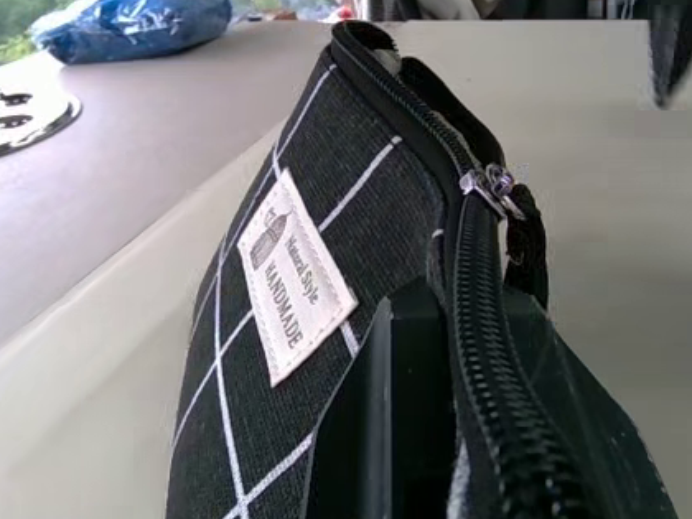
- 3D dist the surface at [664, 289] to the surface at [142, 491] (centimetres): 20
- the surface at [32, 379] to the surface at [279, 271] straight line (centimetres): 12
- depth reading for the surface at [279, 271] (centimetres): 16
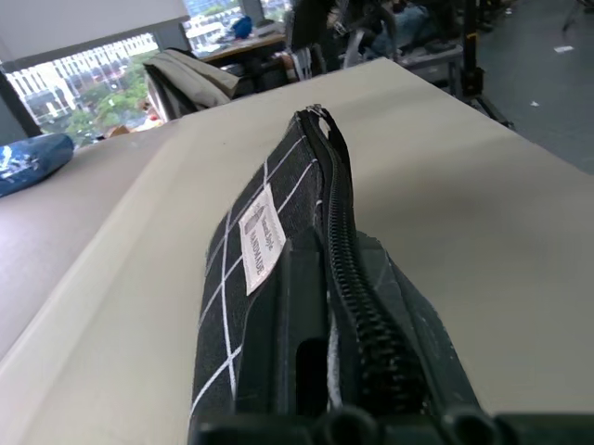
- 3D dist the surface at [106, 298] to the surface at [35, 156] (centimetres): 40
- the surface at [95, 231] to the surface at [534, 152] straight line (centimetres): 38
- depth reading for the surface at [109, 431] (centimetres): 17
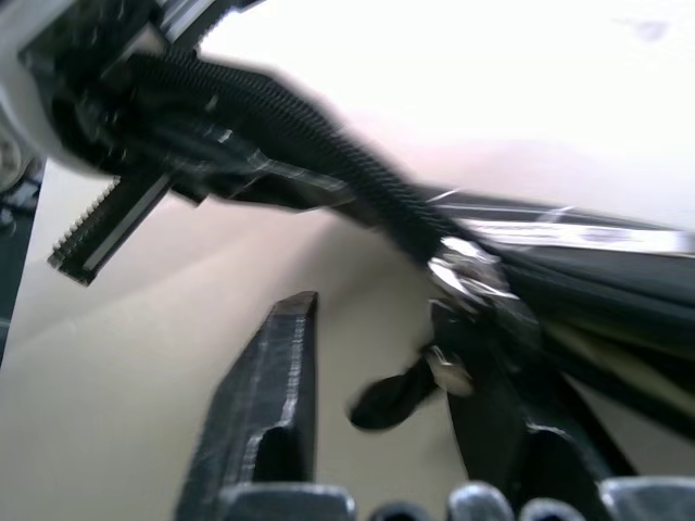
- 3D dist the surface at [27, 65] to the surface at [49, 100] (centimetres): 1
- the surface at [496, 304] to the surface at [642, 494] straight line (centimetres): 3
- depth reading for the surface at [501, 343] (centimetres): 7
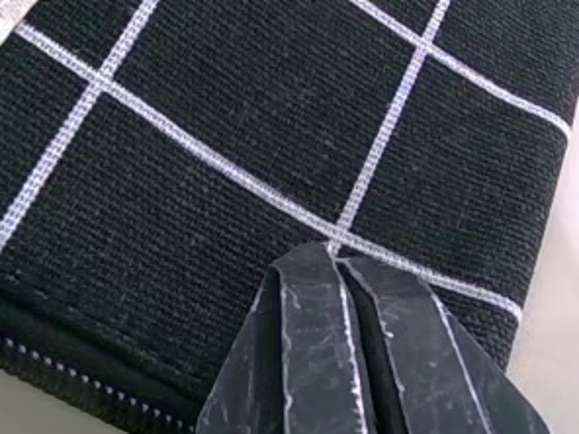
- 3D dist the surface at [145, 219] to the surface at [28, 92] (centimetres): 2
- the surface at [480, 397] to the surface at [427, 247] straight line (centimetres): 5
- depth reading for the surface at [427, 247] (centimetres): 11
